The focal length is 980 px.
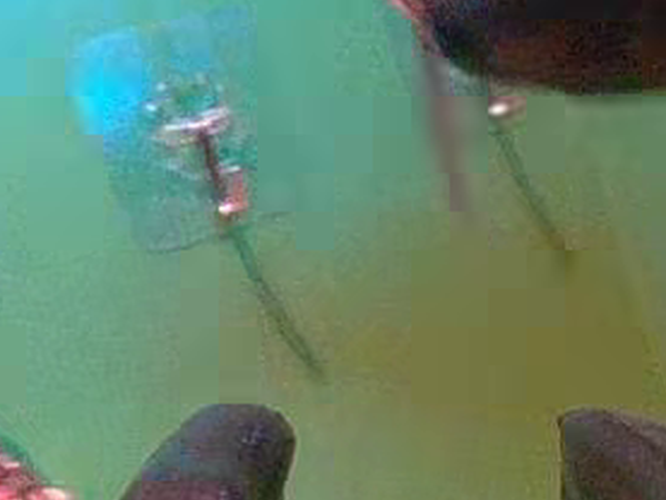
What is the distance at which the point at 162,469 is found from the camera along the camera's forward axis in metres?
0.080

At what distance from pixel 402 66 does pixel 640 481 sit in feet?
0.738

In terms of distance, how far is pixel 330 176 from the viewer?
11.03 inches

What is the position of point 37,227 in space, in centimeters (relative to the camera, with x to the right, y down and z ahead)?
(-7.4, -0.5, 24.6)

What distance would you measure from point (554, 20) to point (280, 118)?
0.126 m

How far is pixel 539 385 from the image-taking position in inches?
12.01

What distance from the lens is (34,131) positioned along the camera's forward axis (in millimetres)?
248

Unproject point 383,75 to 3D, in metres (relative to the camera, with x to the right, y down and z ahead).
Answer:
(0.014, -0.050, 0.290)

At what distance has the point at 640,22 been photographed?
0.516 feet

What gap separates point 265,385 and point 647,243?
0.467ft

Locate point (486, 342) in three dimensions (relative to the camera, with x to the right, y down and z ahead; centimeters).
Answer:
(4.7, 2.9, 29.8)

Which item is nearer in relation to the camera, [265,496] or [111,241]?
[265,496]

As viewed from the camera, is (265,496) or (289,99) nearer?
(265,496)

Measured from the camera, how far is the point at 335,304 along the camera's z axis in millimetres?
278

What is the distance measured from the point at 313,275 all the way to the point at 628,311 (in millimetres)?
113

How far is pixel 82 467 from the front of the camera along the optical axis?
0.245 m

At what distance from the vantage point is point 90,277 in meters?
0.250

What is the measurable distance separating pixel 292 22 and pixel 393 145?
4.5cm

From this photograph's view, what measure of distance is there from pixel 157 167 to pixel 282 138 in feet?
0.120

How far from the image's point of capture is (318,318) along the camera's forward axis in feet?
0.905
